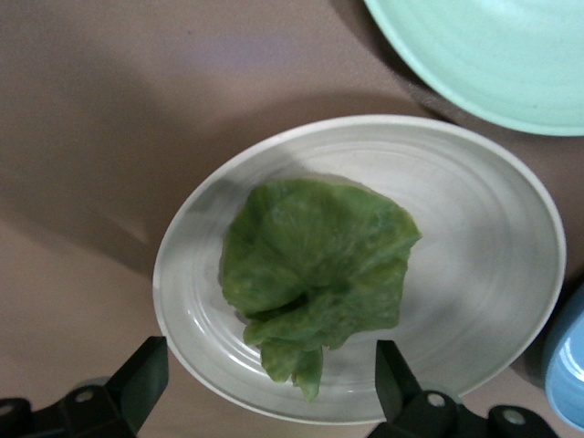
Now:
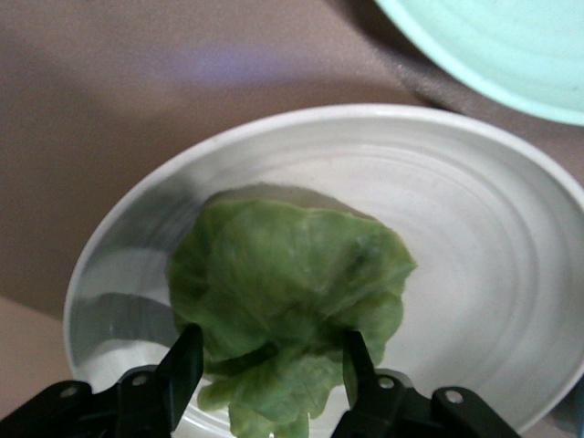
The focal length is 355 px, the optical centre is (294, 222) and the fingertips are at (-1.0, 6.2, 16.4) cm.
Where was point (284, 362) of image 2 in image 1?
[315, 306]
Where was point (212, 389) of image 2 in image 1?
[254, 328]
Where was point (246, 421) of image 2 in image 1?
[275, 358]
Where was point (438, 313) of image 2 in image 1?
[434, 276]
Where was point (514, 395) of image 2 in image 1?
[492, 346]
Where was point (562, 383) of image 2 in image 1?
[528, 334]
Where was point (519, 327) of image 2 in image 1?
[497, 290]
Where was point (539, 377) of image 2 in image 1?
[512, 330]
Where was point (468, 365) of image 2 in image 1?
[457, 321]
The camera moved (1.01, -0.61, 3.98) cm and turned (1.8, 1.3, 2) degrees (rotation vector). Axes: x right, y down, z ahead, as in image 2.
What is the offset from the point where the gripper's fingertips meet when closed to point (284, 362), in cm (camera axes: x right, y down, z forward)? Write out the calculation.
Match in image 1: (315, 306)
Lens distortion: small
Without the rotation = (315, 306) rotated by (-1.8, -1.3, -2) degrees = (310, 317)
Disparity in y = 317 - 362 = -45 px
Pixels from centre = 317 - 222 = 95 px
Depth = (focal length · move down - pixels from centre · move ahead) / disparity = (355 · (-0.61) - 95 · 3.98) / (-45) = (-216.55 - 378.1) / (-45) = -594.65 / (-45) = 13.2 cm
Right of the camera = (x - centre x) · depth / focal length = (284 - 294) · 13.2 / 355 = -0.4 cm
Down from the camera = (y - centre y) · depth / focal length = (362 - 222) · 13.2 / 355 = 5.2 cm
From the fingertips = (right, down, depth) - fingertips = (-0.4, 5.2, 13.2) - (-1.0, 6.2, 16.4) = (0.6, -1.0, -3.2) cm
Would the fingertips close on that exact spot? maybe
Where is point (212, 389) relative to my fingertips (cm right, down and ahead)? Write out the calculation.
Match in image 1: (254, 328)
Lens distortion: small
Without the rotation = (254, 328) rotated by (-1.8, -1.3, -2) degrees = (249, 342)
Disparity in y = 342 - 389 = -47 px
Pixels from centre = 342 - 222 = 120 px
Depth = (focal length · move down - pixels from centre · move ahead) / disparity = (355 · (-0.61) - 120 · 3.98) / (-47) = (-216.55 - 477.6) / (-47) = -694.15 / (-47) = 14.8 cm
Right of the camera = (x - centre x) · depth / focal length = (212 - 294) · 14.8 / 355 = -3.4 cm
Down from the camera = (y - centre y) · depth / focal length = (389 - 222) · 14.8 / 355 = 7.0 cm
From the fingertips = (right, down, depth) - fingertips = (-3.4, 7.0, 14.8) - (-1.0, 6.2, 16.4) = (-2.4, 0.8, -1.6) cm
Would the fingertips close on that exact spot? maybe
